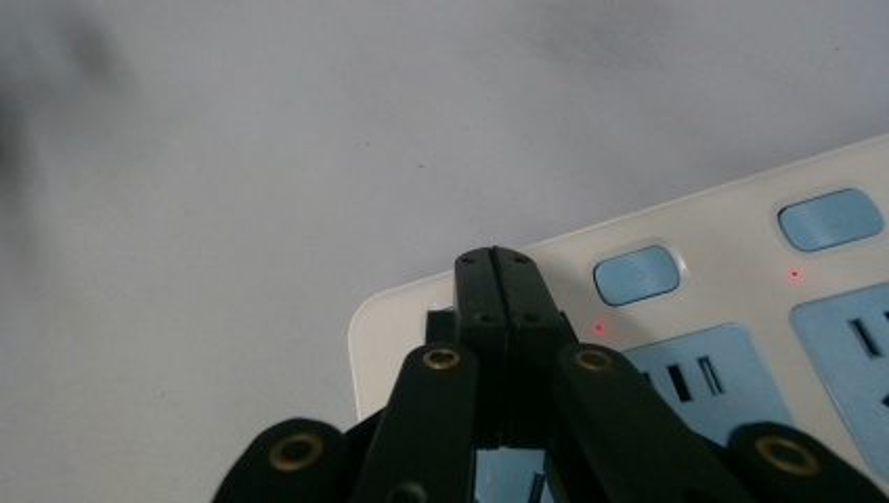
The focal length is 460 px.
The length of the blue switch button is what?

It comes to about 0.019 metres.

Does the blue switch button measure less than 0.03 metres from side to side? True or false?

true

What distance separates the power strip from the camera?

Roughly 0.102 metres from the viewpoint.

